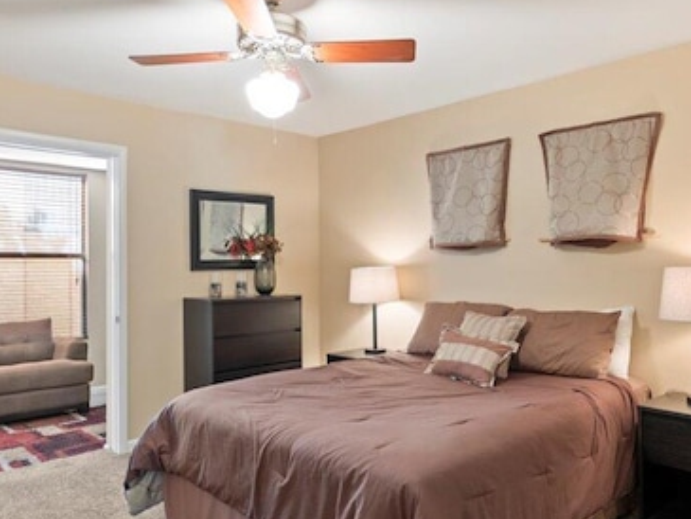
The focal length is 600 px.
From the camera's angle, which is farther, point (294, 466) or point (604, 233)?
point (604, 233)

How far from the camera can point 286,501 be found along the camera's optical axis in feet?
6.77

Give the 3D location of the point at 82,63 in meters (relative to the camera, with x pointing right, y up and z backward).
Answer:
(-1.49, 1.11, -3.40)

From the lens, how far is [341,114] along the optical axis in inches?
178

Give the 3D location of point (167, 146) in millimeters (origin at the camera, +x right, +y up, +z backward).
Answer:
(-1300, 821, -4371)

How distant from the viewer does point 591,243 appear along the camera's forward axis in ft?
11.2

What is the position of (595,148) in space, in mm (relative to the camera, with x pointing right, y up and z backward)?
(1417, 627, -3398)

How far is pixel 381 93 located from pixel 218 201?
1523 mm

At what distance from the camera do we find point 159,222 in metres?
4.33

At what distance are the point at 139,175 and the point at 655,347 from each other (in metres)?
3.45

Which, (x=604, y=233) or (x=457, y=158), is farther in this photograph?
(x=457, y=158)

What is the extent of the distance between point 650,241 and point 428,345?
139 centimetres

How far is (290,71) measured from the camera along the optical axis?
2.74m

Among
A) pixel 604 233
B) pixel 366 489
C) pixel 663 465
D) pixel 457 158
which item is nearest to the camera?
pixel 366 489

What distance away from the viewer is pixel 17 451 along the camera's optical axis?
424 centimetres

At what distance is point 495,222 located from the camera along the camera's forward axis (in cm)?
390

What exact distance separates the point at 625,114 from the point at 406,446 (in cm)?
238

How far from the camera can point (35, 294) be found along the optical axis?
581 cm

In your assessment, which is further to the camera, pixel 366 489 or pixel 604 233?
pixel 604 233

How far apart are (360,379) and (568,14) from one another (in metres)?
2.01

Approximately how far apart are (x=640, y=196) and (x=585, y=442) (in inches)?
57.8

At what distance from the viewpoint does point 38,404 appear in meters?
5.11

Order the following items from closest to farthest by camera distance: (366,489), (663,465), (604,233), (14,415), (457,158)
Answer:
1. (366,489)
2. (663,465)
3. (604,233)
4. (457,158)
5. (14,415)
